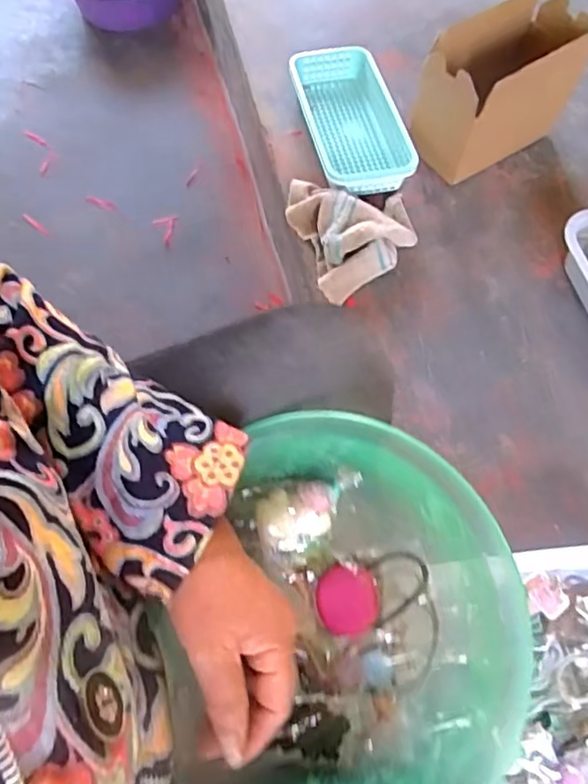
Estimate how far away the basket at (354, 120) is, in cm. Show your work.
Opposite edges: (328, 48), (382, 194)
Actual span ≈ 22.6 cm
Span in pixels = √((382 − 328)² + (194 − 48)²) = 156 px
Focal length ≈ 600 px
Depth = focal length × actual span ÷ span in pixels = 600 × 22.6 ÷ 156 = 86.9 cm
